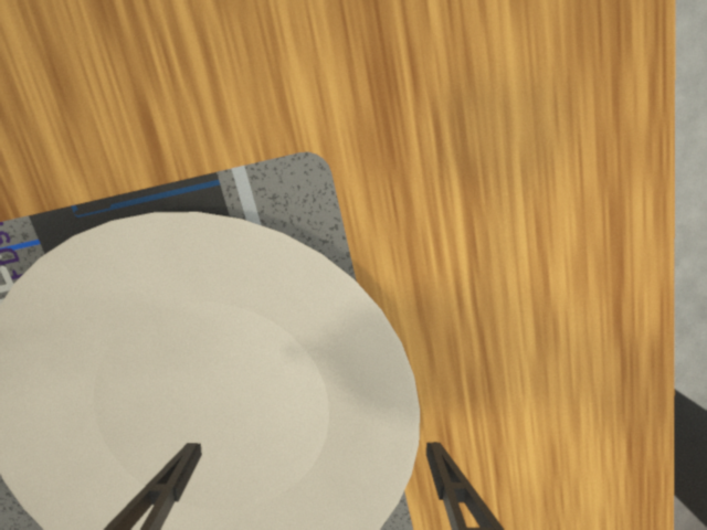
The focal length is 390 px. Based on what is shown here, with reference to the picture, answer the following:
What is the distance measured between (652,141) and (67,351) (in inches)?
13.35

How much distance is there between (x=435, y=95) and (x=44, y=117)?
0.659 ft

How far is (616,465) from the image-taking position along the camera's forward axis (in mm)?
252

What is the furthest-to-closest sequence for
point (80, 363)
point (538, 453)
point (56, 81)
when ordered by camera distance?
1. point (538, 453)
2. point (80, 363)
3. point (56, 81)

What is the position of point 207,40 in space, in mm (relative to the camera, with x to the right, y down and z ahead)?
(-72, -111, 191)

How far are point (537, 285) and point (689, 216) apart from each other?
1249 millimetres

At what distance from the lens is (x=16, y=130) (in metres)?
0.200

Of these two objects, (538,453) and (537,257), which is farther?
(538,453)

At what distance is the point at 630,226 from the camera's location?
21.4 cm

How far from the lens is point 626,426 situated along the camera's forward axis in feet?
0.803

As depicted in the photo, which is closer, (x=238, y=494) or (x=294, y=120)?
(x=294, y=120)

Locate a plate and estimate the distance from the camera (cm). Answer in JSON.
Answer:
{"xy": [204, 369], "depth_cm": 22.8}

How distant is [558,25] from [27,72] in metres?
0.265

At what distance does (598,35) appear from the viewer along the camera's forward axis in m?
0.191

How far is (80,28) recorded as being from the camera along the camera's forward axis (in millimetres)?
189

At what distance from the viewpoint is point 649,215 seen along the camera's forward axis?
0.698ft

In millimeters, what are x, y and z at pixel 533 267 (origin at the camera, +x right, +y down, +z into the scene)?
(102, 2, 219)

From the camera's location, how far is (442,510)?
0.259m
